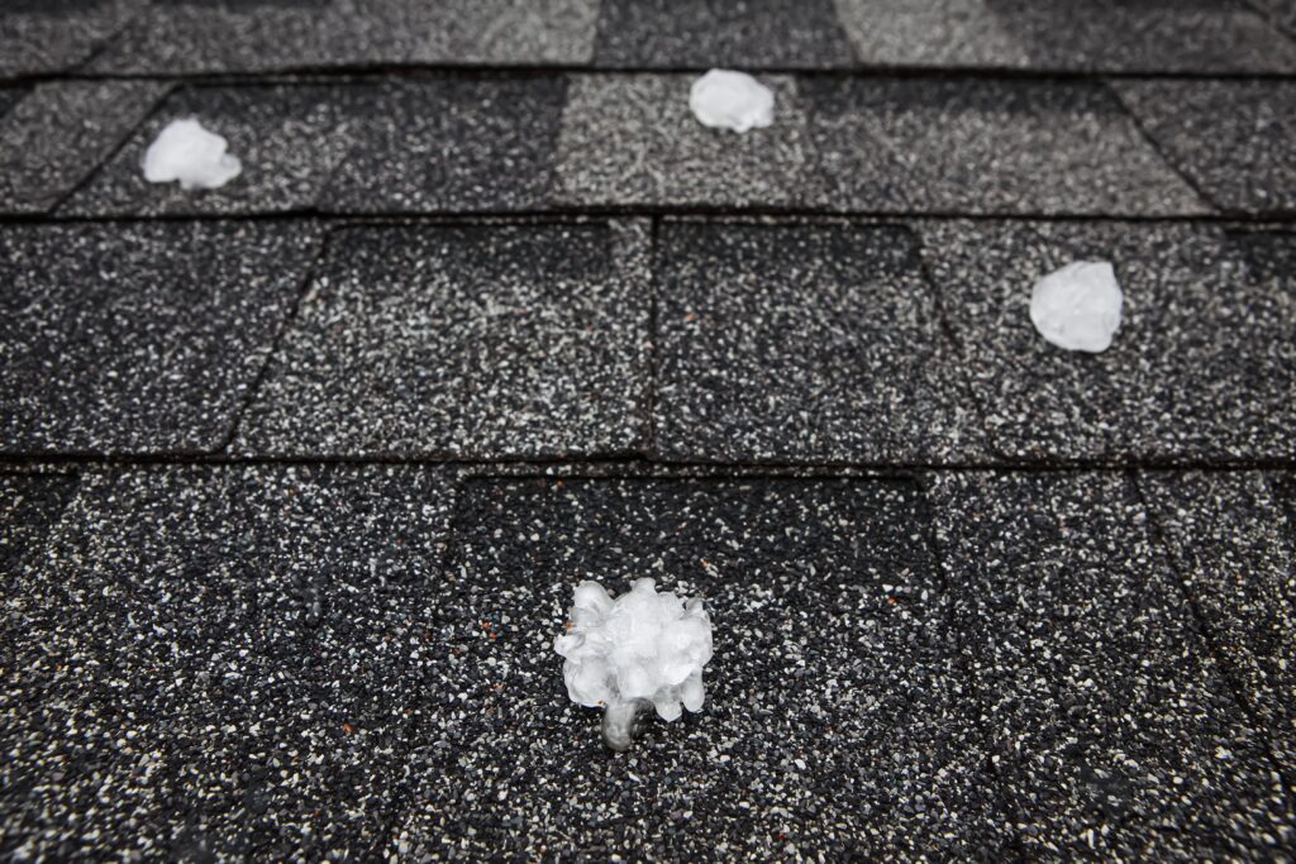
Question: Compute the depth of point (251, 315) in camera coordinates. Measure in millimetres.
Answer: About 380 mm.

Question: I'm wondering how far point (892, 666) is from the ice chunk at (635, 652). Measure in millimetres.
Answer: About 69 mm.

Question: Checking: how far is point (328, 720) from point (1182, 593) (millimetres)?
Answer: About 235 mm.

